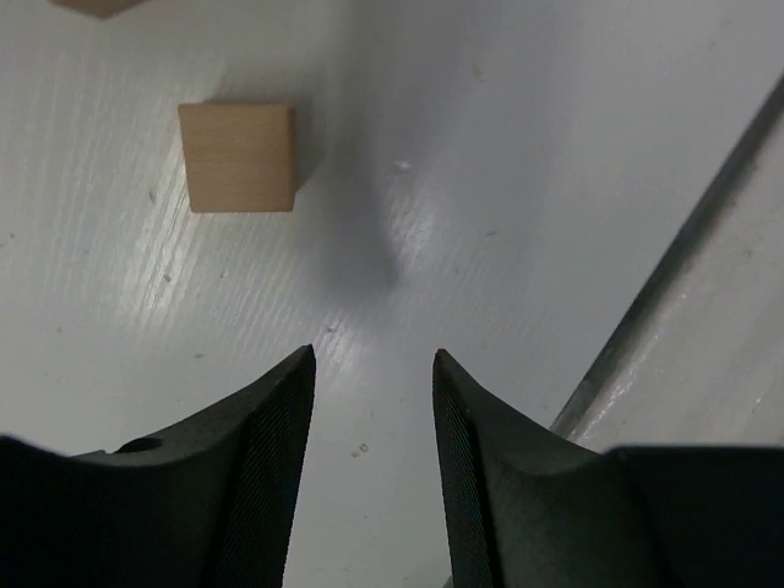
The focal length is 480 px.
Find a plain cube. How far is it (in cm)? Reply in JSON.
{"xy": [238, 146], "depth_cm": 13.6}
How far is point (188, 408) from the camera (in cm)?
19.9
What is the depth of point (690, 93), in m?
0.177
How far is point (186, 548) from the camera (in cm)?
6.3
